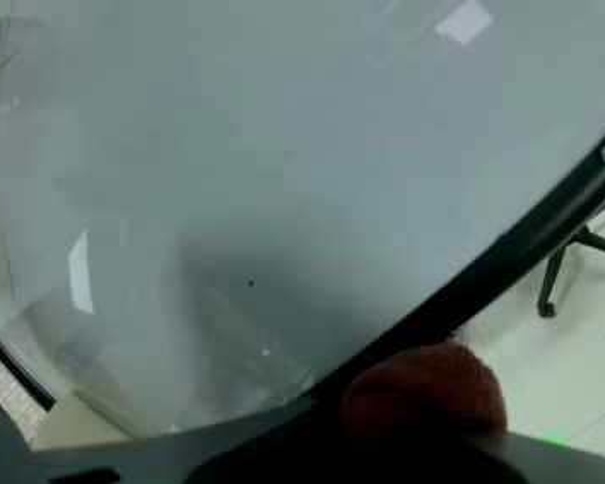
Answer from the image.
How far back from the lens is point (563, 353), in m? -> 0.527 m
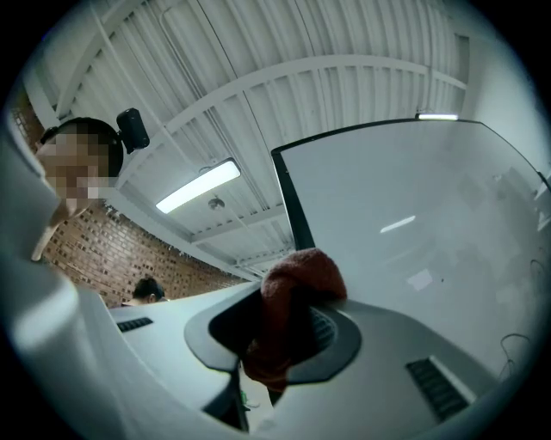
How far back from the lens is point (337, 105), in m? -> 1.024 m
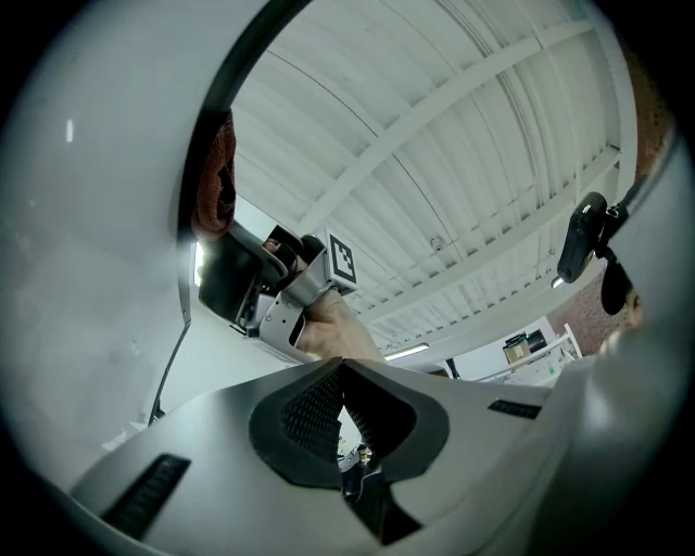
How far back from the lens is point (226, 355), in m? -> 1.916 m
